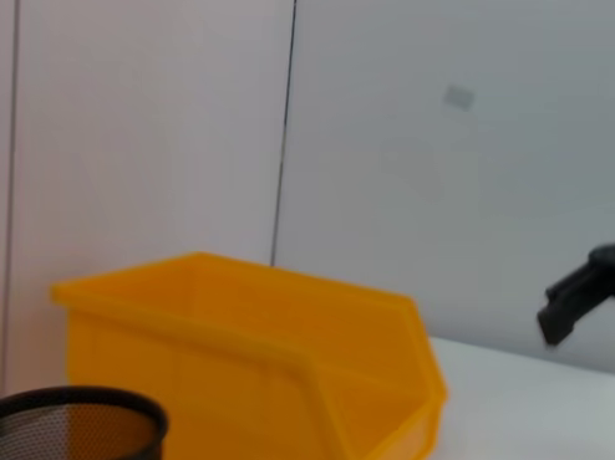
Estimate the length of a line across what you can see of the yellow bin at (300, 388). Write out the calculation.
Real span: about 23.6 cm
Edge pixels: (71, 381), (442, 381)
Span in pixels = 442 - 71 = 371 px
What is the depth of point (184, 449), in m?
0.445
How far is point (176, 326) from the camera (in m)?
0.428
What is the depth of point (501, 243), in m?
0.828
